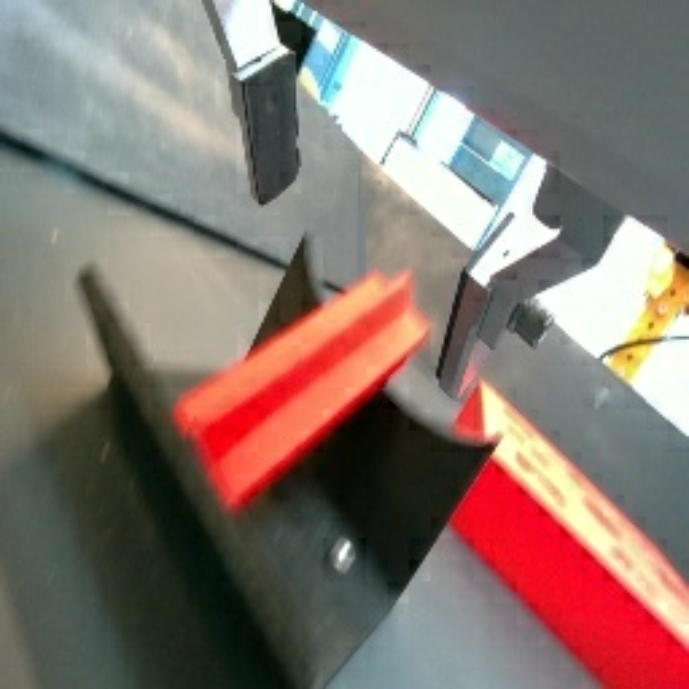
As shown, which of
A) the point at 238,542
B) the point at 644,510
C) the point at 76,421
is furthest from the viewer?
the point at 644,510

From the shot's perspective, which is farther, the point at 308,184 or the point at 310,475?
the point at 308,184

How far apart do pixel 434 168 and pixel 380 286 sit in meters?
2.367

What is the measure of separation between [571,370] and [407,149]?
6.919ft

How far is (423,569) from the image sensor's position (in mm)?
225

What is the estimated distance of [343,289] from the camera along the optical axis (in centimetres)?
60.5

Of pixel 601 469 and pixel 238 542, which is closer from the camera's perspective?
pixel 238 542

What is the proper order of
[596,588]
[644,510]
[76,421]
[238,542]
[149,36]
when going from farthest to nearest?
[644,510]
[149,36]
[596,588]
[76,421]
[238,542]

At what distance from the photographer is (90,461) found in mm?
138

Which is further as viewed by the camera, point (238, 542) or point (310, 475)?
point (310, 475)

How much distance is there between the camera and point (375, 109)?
3471 millimetres

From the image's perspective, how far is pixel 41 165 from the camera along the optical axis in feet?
0.881

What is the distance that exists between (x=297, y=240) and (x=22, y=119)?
294mm

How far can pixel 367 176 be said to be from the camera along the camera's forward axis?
0.704 metres

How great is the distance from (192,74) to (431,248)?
0.384m

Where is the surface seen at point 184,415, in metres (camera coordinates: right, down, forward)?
(-0.049, 0.017, 0.135)

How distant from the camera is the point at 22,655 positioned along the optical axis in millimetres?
93

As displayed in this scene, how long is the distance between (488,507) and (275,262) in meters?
0.299

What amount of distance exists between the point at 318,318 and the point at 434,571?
134 mm

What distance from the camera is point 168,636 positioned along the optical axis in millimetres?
116

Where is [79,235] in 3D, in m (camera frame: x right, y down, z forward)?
(-0.147, -0.047, 0.237)

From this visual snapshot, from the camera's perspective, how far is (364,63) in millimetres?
3578

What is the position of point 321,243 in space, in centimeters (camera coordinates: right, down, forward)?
(-2.0, -10.2, 56.7)
